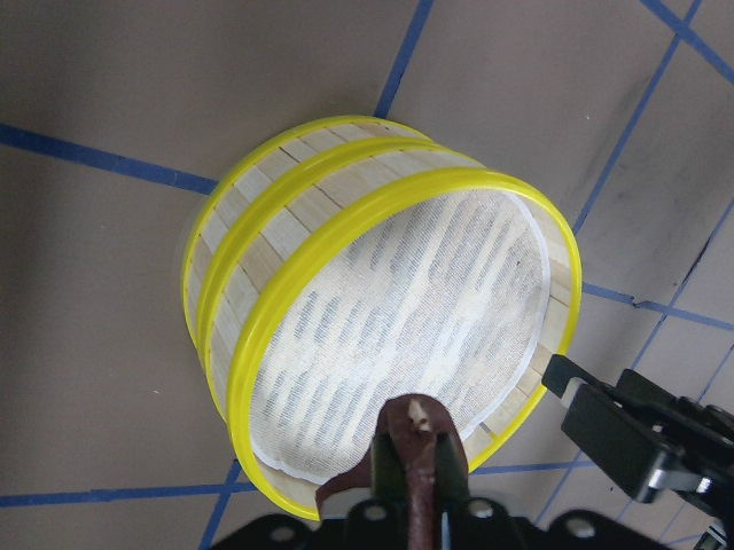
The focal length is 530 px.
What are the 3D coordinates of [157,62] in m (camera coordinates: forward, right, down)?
(0.278, -0.111, -0.112)

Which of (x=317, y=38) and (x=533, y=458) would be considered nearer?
(x=317, y=38)

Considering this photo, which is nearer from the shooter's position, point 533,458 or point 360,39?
point 360,39

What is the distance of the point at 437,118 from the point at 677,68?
0.251m

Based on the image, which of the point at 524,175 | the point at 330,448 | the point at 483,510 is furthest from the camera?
the point at 524,175

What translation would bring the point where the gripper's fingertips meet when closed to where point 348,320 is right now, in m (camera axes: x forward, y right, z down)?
(0.137, -0.025, -0.033)

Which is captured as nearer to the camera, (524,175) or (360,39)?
(360,39)

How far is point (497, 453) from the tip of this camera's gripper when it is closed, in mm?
484

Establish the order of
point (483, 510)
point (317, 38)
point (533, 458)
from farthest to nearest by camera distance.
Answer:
point (533, 458) > point (317, 38) > point (483, 510)

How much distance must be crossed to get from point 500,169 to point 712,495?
0.265 m

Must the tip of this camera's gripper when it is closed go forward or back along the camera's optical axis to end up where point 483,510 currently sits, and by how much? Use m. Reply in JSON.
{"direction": "back", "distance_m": 0.048}

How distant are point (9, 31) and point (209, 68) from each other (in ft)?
0.300

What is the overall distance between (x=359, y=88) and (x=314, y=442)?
0.222 metres

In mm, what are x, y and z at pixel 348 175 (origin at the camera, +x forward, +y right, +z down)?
(258, -11, -49)

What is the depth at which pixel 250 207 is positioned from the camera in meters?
0.273

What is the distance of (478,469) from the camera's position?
0.600m

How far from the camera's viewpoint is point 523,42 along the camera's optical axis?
37.7cm

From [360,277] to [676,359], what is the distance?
1.985ft

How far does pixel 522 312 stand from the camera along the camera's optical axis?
0.357 m

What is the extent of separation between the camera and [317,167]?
0.272 metres

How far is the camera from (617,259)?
54.6 centimetres

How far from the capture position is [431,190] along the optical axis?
0.806ft

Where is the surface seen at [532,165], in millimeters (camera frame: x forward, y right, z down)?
(433, 132, -91)

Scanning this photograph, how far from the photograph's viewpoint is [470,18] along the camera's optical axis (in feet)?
1.148

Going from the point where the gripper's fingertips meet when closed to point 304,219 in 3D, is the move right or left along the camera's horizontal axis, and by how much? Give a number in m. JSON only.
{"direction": "left", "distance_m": 0.043}

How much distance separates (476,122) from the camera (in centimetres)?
38.8

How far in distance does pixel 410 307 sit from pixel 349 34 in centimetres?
16.7
